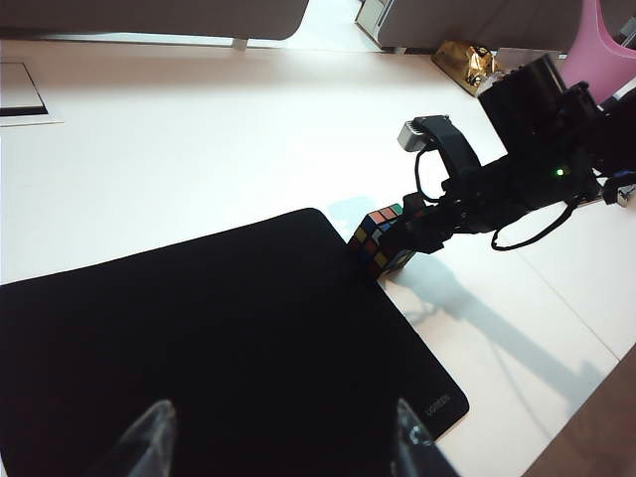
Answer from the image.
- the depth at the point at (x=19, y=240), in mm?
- ~391 millimeters
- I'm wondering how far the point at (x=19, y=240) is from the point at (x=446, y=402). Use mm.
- ~421 millimeters
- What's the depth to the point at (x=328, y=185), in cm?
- ~60.9 centimeters
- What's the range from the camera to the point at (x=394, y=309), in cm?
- ~50.5 centimeters
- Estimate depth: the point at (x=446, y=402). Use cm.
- ~45.0 centimeters
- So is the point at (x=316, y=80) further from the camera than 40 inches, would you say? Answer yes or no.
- No
